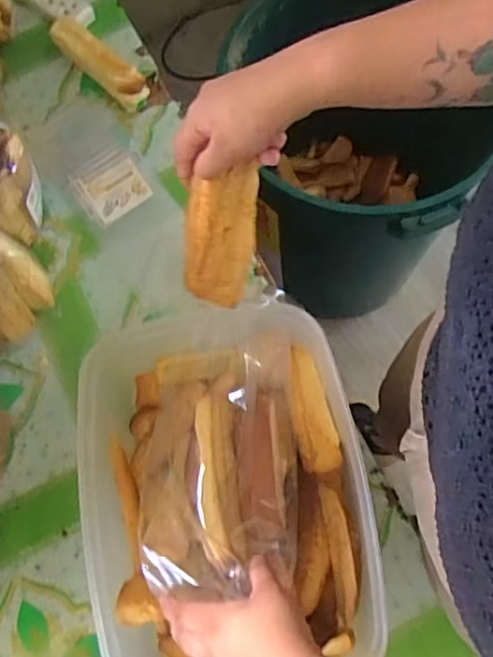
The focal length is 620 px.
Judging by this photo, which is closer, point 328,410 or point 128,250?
point 328,410

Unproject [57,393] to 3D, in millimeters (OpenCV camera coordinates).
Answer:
(-214, 74, 696)

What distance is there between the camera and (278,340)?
0.619 metres

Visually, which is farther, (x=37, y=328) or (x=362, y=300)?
(x=362, y=300)

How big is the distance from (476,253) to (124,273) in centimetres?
54.0

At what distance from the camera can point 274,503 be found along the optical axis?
51.2cm

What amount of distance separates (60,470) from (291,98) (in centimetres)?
47.2

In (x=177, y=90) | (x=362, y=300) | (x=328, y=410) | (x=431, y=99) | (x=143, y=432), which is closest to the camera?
(x=431, y=99)

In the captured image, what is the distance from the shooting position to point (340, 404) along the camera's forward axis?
59.1 centimetres

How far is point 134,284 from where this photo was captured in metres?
0.728

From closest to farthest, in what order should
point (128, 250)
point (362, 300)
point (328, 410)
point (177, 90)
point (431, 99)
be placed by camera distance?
1. point (431, 99)
2. point (328, 410)
3. point (128, 250)
4. point (362, 300)
5. point (177, 90)

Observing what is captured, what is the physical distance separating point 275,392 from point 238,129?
0.289 m

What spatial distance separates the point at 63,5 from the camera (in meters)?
0.818

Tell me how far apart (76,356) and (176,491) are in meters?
0.216

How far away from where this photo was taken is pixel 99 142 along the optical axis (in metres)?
0.765

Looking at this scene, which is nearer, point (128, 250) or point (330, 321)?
point (128, 250)

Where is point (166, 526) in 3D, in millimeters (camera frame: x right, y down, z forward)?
(-73, 179, 555)

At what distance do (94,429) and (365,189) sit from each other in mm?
887

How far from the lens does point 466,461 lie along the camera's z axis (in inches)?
9.11

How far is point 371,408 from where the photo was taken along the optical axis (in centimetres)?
120.9

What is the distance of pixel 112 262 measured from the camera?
73.8cm

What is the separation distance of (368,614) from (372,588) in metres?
0.022

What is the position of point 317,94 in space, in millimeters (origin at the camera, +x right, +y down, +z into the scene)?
(45, -148, 391)
